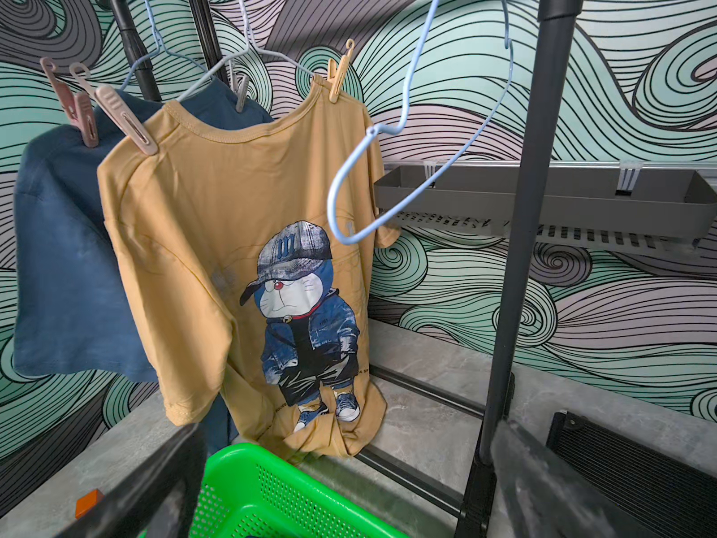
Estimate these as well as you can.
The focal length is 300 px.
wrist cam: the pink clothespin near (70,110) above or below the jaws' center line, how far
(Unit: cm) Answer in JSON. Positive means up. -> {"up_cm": 8.3}
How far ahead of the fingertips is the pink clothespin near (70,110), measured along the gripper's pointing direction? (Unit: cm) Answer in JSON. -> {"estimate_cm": 27.7}
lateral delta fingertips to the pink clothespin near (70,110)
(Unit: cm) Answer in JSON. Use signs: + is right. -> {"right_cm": -28.4}
